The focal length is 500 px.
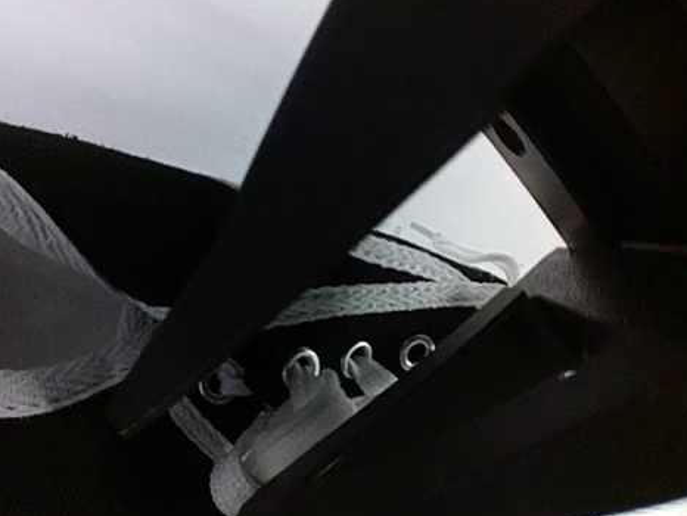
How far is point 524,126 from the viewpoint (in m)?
0.069

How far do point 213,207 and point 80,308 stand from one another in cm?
3.3

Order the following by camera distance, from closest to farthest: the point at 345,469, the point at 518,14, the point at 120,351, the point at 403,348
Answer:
1. the point at 518,14
2. the point at 345,469
3. the point at 120,351
4. the point at 403,348

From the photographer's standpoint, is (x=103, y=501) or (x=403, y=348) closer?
(x=103, y=501)

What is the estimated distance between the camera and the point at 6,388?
0.069 metres

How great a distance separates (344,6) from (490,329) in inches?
2.19

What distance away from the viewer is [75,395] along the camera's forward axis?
0.078m

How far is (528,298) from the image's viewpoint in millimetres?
77

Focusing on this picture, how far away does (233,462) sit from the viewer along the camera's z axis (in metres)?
0.090

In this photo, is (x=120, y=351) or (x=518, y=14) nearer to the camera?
(x=518, y=14)

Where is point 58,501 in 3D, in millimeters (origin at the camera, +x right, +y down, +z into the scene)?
(-48, 42, 70)

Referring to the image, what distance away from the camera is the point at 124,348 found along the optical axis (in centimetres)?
8.7

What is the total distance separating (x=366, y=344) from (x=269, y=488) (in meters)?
0.045

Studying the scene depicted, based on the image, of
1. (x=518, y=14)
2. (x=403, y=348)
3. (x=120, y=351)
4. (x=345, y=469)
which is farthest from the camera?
(x=403, y=348)

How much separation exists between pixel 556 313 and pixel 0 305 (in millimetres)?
90

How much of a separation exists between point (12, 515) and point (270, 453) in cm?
4.8

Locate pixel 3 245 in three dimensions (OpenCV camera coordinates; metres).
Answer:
(-0.060, -0.002, 0.075)

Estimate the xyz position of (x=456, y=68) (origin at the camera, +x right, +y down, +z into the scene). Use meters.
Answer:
(0.008, -0.014, 0.034)

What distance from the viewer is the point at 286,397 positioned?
0.102 meters

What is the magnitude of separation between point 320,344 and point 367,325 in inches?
0.50

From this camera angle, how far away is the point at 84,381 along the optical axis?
3.15 inches

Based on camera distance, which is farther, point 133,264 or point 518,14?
point 133,264

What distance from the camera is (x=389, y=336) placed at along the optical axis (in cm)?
11.6
